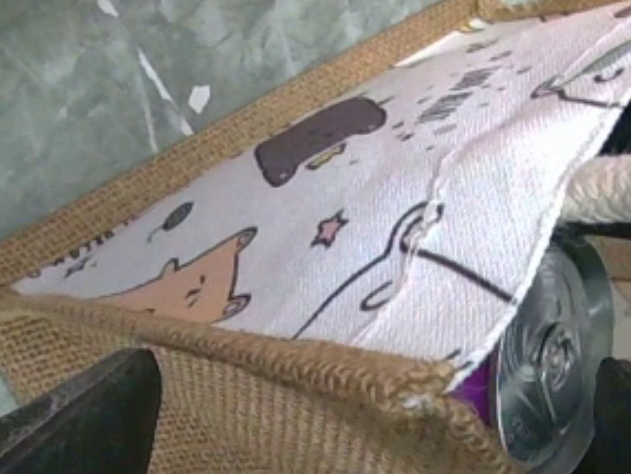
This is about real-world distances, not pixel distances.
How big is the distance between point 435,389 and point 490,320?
1.4 cm

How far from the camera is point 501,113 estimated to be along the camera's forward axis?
15.4 centimetres

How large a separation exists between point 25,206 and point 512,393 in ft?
0.452

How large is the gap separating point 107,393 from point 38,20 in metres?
0.142

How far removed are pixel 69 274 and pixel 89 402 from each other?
0.108 meters

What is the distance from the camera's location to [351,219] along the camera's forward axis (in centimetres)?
15.2

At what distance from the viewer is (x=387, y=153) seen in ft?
0.545

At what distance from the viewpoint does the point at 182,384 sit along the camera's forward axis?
153mm

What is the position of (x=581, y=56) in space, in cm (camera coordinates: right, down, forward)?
(5.1, -3.5, 16.3)

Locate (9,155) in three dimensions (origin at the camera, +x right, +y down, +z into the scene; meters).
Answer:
(-0.079, -0.021, 0.232)

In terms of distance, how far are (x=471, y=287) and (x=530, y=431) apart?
6.9cm

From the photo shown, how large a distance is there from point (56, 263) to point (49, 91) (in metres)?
0.046

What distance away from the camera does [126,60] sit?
250 mm

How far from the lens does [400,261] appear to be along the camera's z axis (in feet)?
0.438

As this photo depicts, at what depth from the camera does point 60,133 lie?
24.0 cm

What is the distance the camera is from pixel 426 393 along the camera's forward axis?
0.111 metres

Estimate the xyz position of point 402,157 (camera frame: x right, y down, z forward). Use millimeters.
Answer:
(16, -15, 160)

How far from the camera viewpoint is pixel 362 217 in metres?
0.150

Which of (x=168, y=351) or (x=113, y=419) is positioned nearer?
(x=113, y=419)
